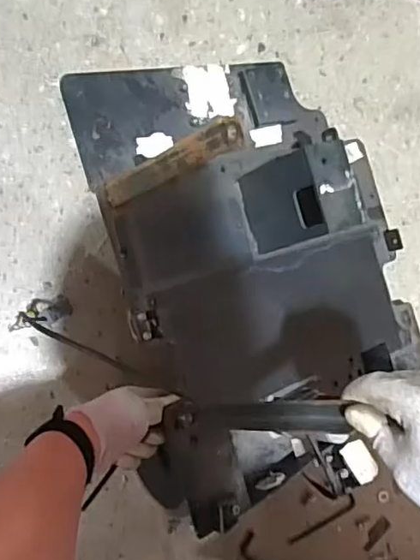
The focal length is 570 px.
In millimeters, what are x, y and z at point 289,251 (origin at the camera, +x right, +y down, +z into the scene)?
(94, -35, 696)

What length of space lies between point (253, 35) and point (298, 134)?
0.540 feet

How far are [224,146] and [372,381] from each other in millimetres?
197

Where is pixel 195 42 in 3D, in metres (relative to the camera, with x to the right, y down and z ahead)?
(-0.023, -0.335, 0.799)

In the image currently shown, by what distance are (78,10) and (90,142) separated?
0.882 feet

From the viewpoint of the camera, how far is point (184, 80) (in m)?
0.703

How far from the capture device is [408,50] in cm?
87.6

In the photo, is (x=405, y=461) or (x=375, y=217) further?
(x=375, y=217)

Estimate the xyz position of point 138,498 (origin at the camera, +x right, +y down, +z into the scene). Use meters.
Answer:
(-0.094, 0.287, 0.734)

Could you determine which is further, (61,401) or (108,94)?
(61,401)

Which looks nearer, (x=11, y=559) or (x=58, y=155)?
(x=11, y=559)

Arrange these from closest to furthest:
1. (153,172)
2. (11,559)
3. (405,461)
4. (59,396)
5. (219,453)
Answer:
(11,559) < (405,461) < (153,172) < (219,453) < (59,396)

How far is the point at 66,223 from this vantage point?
73.5cm

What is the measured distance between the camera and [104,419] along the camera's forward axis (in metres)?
0.521

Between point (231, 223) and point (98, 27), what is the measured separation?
0.353 m

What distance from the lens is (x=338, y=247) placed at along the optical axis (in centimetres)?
76.8

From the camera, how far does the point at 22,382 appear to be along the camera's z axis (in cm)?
70.2

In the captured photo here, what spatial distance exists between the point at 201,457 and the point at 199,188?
0.942 ft

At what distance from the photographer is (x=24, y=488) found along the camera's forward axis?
0.384 m

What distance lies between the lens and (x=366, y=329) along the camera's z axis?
30.69 inches

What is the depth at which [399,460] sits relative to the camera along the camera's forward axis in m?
0.385

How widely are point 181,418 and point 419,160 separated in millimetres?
550

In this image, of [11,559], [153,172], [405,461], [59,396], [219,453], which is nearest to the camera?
[11,559]
